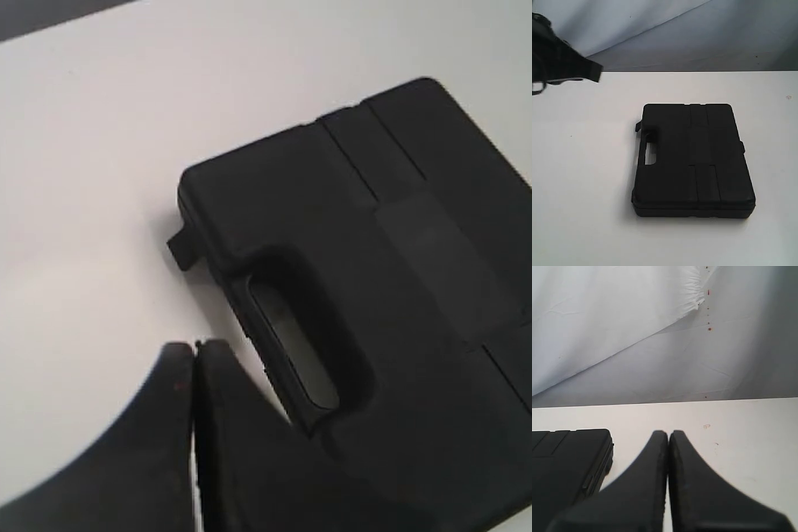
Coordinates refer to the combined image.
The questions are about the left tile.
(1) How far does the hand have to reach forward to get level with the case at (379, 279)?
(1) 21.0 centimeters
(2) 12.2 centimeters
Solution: (1)
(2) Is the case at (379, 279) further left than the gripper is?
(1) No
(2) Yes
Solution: (1)
